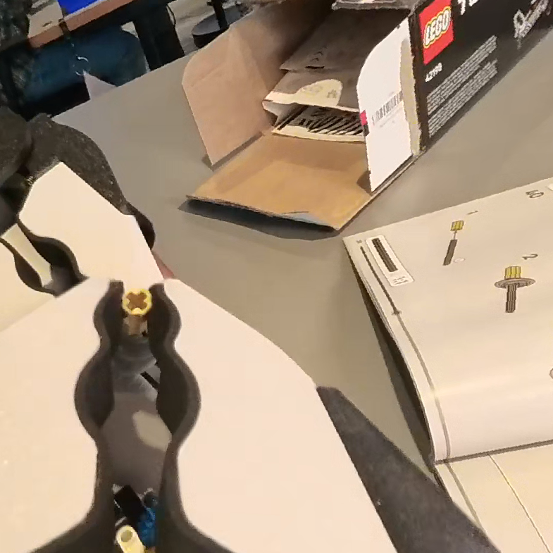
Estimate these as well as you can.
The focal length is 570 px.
Relative to the camera, the opened set box at pixel 451,40 sits at a depth of 39.1 centimetres.
Point 417,356 is at a depth of 23.2 centimetres.
Along the camera's viewing axis, point 285,420 is 9.0 centimetres out.
